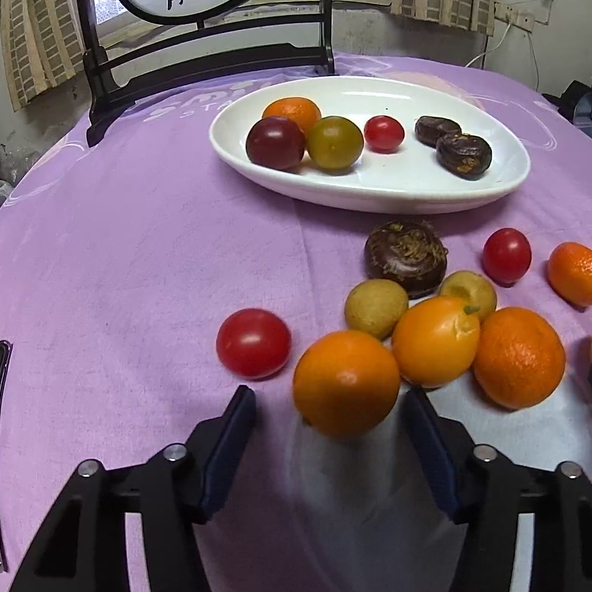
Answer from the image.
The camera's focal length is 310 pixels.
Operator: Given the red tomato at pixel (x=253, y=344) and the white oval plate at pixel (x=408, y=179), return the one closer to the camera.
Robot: The red tomato.
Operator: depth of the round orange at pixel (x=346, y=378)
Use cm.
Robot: 9.5 cm.
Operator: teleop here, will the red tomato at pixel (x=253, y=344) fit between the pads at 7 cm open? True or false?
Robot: True.
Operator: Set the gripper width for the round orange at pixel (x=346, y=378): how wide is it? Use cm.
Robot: 3.6 cm.
